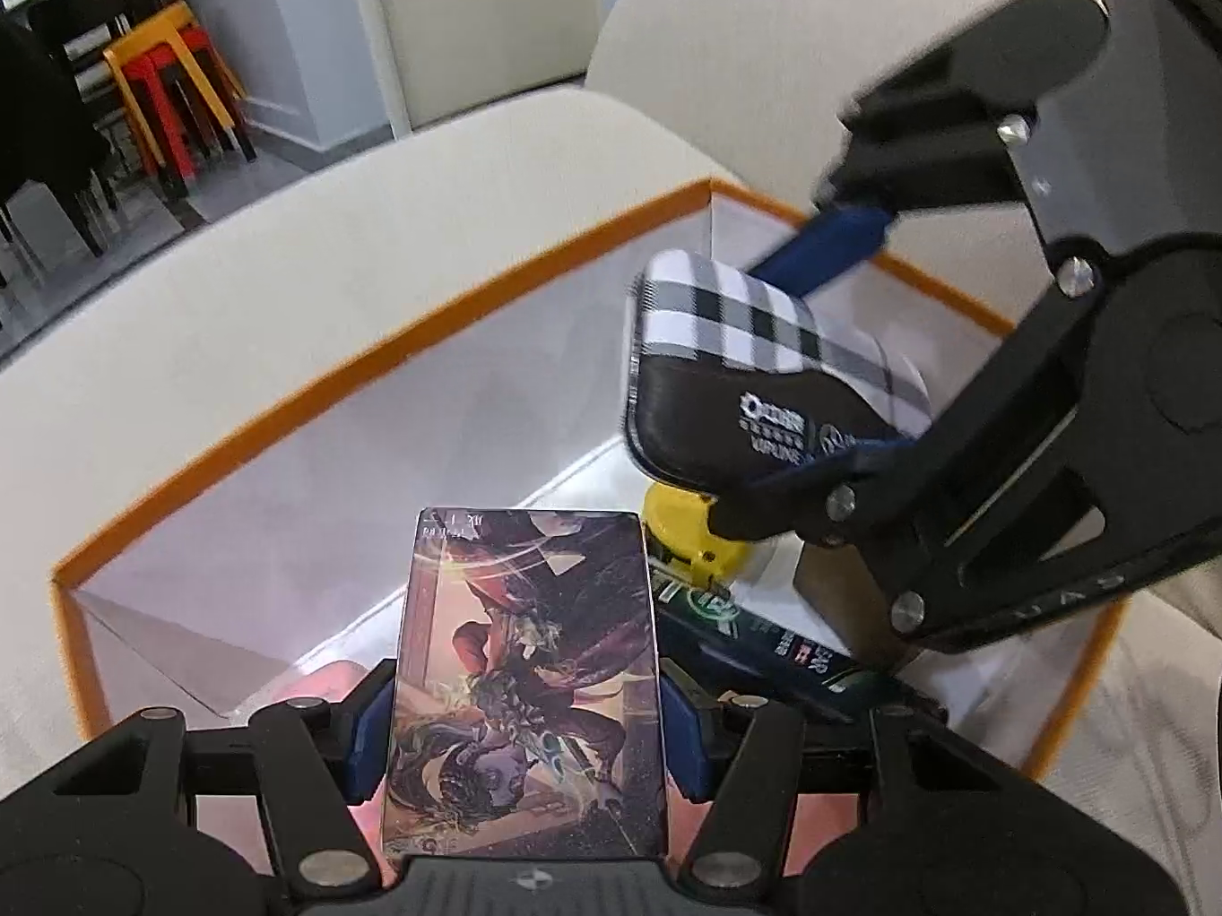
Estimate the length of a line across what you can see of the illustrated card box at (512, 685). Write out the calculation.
Physical size ≈ 5.2 cm
Opposite edges: (394, 685), (656, 685)
Apparent size = 656 - 394 = 262 px
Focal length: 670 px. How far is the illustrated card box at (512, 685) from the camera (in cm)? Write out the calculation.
Depth = focal length · physical size / apparent size = 670 · 5.2 / 262 = 13.3 cm
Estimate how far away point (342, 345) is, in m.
0.330
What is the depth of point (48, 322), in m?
1.442
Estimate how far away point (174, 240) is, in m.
1.550
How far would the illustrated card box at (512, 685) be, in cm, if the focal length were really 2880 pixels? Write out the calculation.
Depth = focal length · physical size / apparent size = 2880 · 5.2 / 262 = 57.2 cm
